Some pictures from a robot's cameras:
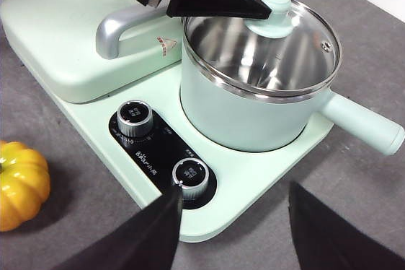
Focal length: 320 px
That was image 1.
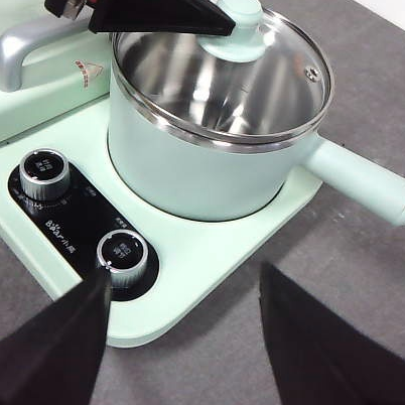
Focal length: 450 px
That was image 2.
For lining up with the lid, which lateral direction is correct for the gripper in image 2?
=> Right
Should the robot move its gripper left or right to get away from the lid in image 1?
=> Left
